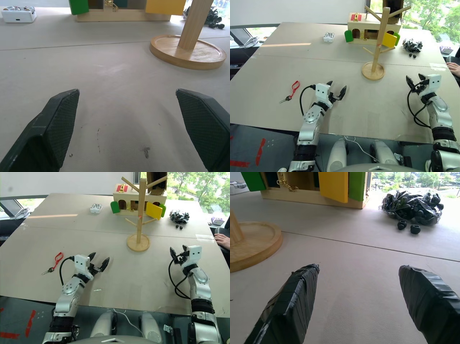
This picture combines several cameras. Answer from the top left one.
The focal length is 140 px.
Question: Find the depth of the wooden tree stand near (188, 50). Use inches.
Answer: 9.2

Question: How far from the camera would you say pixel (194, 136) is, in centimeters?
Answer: 7.8

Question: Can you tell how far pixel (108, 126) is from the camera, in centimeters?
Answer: 12.0

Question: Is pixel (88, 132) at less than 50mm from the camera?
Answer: no

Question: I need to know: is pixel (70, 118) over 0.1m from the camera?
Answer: no

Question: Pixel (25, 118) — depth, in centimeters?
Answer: 12.2

